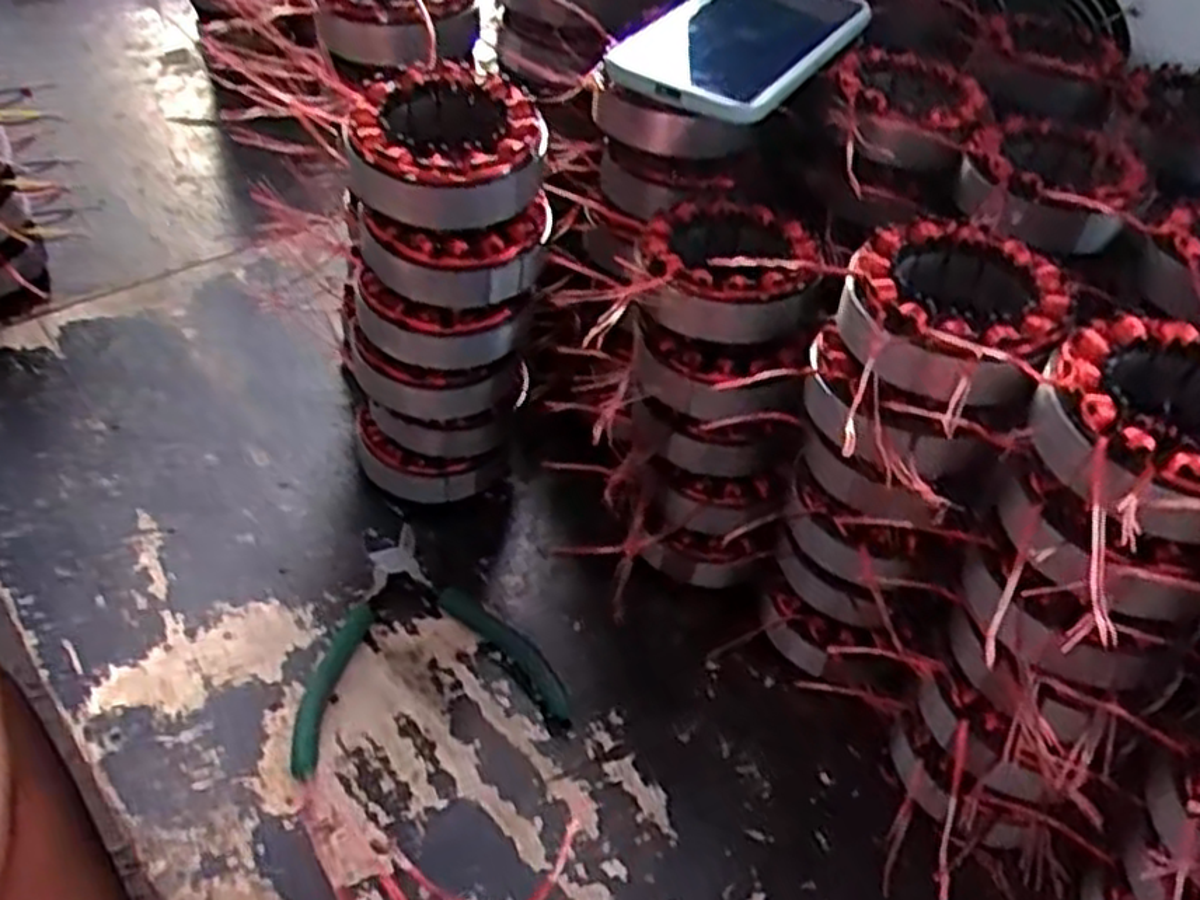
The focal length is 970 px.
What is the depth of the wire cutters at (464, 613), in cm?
50.3
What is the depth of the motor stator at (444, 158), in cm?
45.4
